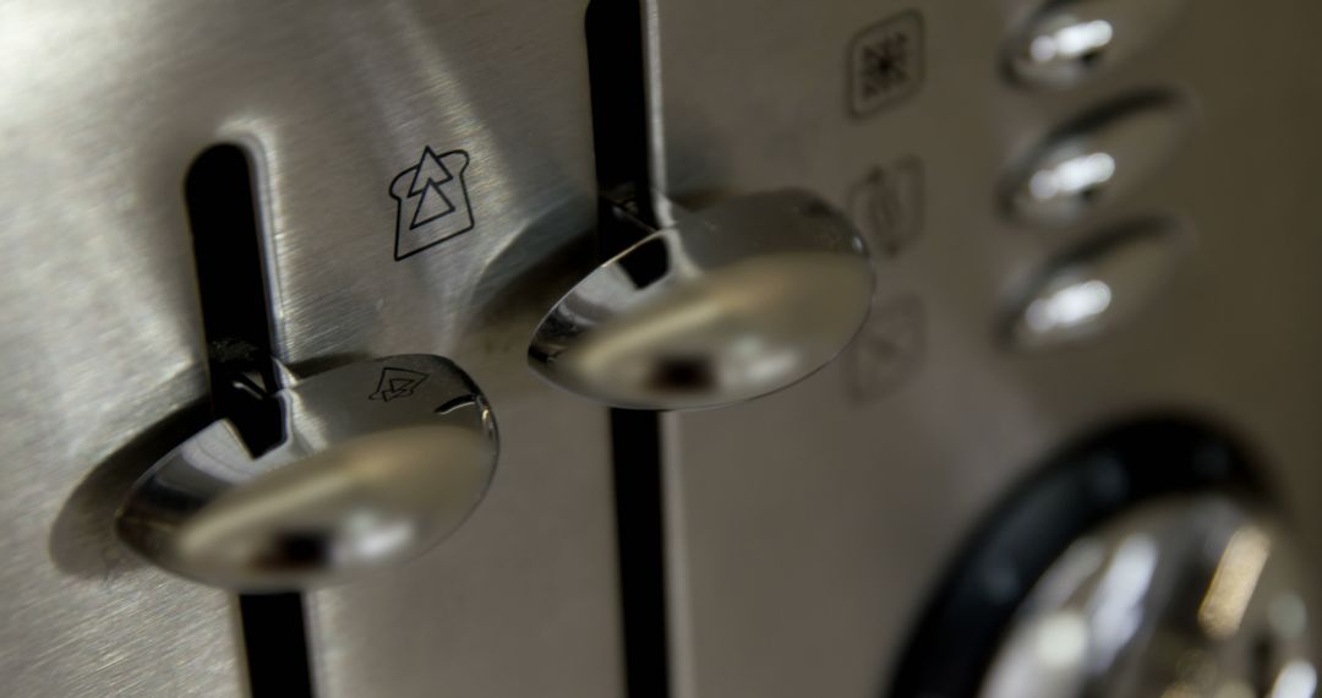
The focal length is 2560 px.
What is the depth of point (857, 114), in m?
0.260
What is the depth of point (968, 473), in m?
0.298
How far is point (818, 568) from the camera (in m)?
0.284
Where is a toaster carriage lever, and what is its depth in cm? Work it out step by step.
Pixel: (710, 304)
Edges: (530, 363), (866, 254)
Size in pixels = √((866 - 530)² + (363 - 254)²) = 353 px
True size ≈ 3.2 cm
Depth = focal length × true size / size in pixels = 2560 × 3.2 / 353 = 23.2 cm
